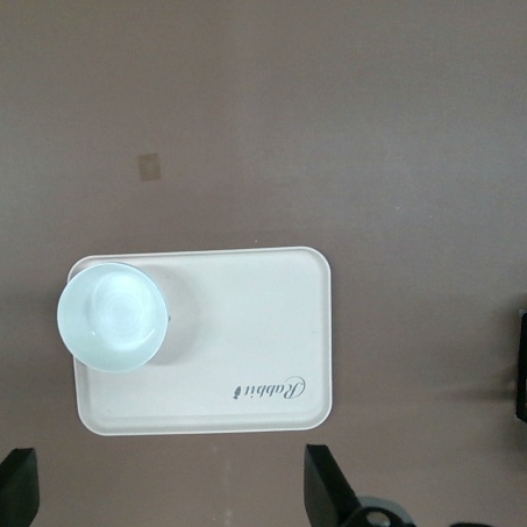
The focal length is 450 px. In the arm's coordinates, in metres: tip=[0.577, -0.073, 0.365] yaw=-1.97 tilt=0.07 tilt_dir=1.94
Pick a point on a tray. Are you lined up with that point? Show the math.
Tray: pixel (256, 337)
Where the gripper would land: (208, 294)
Error right in the picture ≈ 0.056 m
Error up in the picture ≈ -0.053 m
Picture right, in the arm's axes = (cos(yaw), sin(yaw)) = (cos(-1.97), sin(-1.97)) = (-0.389, -0.921)
Picture up, in the arm's axes = (-sin(yaw), cos(yaw)) = (0.921, -0.389)
Move = error right × picture right + error up × picture up = 0.056 × (-0.389, -0.921) + (-0.053) × (0.921, -0.389) = (-0.071, -0.031) m
New position = tip + move = (0.577, -0.073) + (-0.071, -0.031) = (0.506, -0.104) m
Distance to move = √((-0.071)² + (-0.031)²) = 0.077 m
Lined up (within 0.02 m)? 0.077 ≥ 0.02, so no
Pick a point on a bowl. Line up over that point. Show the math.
Bowl: pixel (113, 315)
Where the gripper would land: (208, 294)
Error right in the picture ≈ -0.109 m
Error up in the picture ≈ -0.021 m
Picture right, in the arm's axes = (cos(yaw), sin(yaw)) = (cos(-1.97), sin(-1.97)) = (-0.389, -0.921)
Picture up, in the arm's axes = (-sin(yaw), cos(yaw)) = (0.921, -0.389)
Move = error right × picture right + error up × picture up = -0.109 × (-0.389, -0.921) + (-0.021) × (0.921, -0.389) = (0.023, 0.109) m
New position = tip + move = (0.577, -0.073) + (0.023, 0.109) = (0.600, 0.036) m
Distance to move = √(0.023² + 0.109²) = 0.111 m
Lined up already (within 0.02 m)? 0.111 ≥ 0.02, so no
